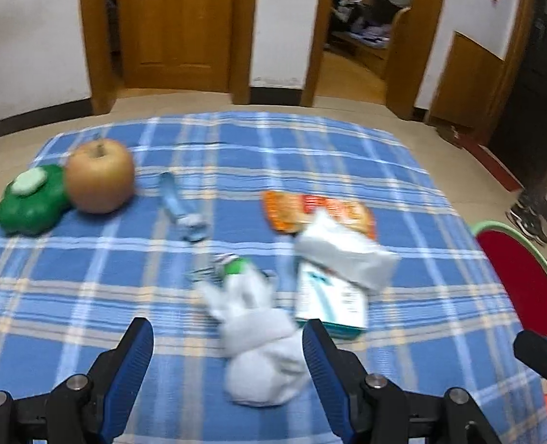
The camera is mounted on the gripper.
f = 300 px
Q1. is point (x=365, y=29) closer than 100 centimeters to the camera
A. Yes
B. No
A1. B. No

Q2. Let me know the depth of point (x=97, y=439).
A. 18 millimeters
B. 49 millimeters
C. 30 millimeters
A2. B. 49 millimeters

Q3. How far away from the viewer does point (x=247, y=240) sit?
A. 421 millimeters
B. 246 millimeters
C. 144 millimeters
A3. B. 246 millimeters

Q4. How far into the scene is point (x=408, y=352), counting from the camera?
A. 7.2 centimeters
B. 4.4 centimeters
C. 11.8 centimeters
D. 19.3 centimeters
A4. D. 19.3 centimeters

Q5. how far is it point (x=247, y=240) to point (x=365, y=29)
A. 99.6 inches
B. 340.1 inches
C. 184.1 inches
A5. C. 184.1 inches

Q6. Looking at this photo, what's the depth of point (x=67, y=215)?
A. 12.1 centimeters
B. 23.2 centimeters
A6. B. 23.2 centimeters

